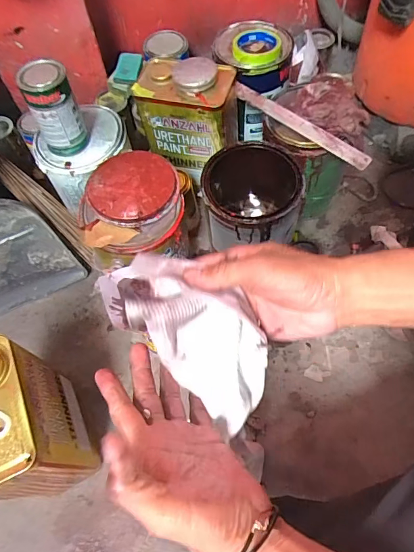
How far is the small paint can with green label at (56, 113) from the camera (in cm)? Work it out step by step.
Edge pixels: (36, 59), (71, 155)
Physical span ≈ 16.1 cm
Span in the image = √((71 − 36)² + (155 − 59)²) = 102 px
Focal length ≈ 400 px
Distance = focal length × physical span ÷ span in the image = 400 × 16.1 ÷ 102 = 63.1 cm
